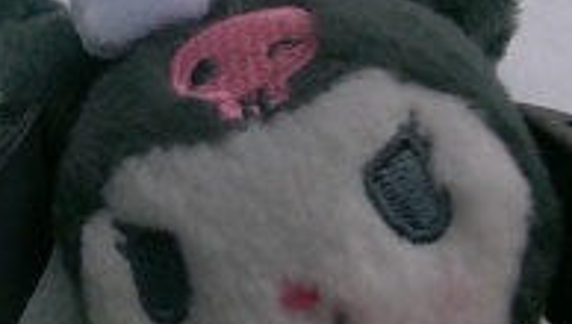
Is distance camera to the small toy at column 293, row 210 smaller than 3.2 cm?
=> no
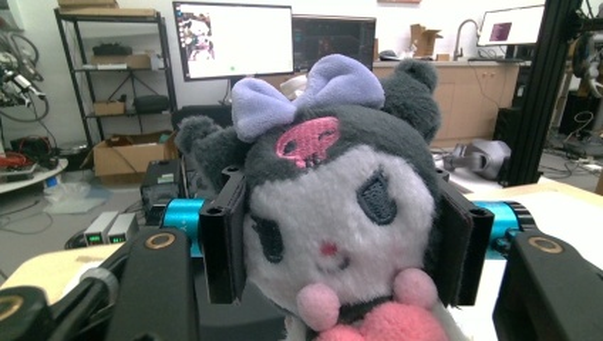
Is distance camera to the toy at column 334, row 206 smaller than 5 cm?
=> no
